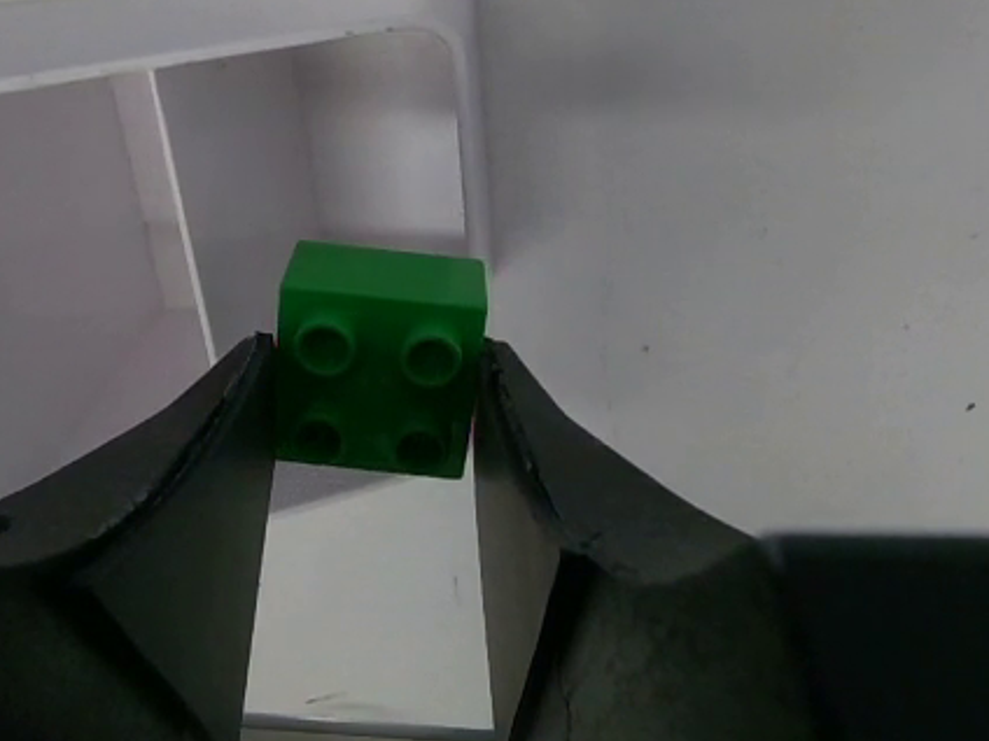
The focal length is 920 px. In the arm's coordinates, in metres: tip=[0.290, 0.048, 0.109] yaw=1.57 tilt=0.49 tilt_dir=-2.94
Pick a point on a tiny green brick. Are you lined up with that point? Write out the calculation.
Tiny green brick: at (381, 327)
Spot straight below the gripper: (375, 354)
Gap right in the picture ≈ 0.003 m
Gap up in the picture ≈ 0.011 m
Picture right, in the arm's axes = (cos(yaw), sin(yaw)) = (cos(1.57), sin(1.57)) = (0.001, 1.000)
Picture up, in the arm's axes = (-sin(yaw), cos(yaw)) = (-1.000, 0.001)
Move = gap right · picture right + gap up · picture up = 0.003 · (0.001, 1.000) + 0.011 · (-1.000, 0.001) = (-0.011, 0.003) m
Goal = tip + move = (0.290, 0.048) + (-0.011, 0.003) = (0.279, 0.051) m
Distance to move = √((-0.011)² + 0.003²) = 0.011 m
Lined up (within 0.02 m)? 0.011 < 0.02, so yes
